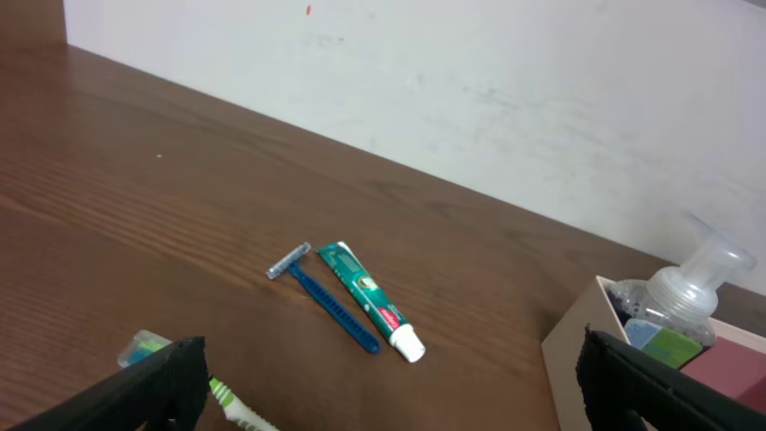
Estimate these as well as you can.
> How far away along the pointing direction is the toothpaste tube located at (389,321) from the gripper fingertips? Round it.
Ignoring sideways offset, the toothpaste tube located at (389,321) is ahead of the fingertips along the gripper's pointing direction by 17 cm.
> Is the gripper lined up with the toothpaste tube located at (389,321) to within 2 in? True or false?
False
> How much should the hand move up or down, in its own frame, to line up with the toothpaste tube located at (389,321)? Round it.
In the tool frame, the vertical correction needed to align with the toothpaste tube located at (389,321) is 14 cm down.
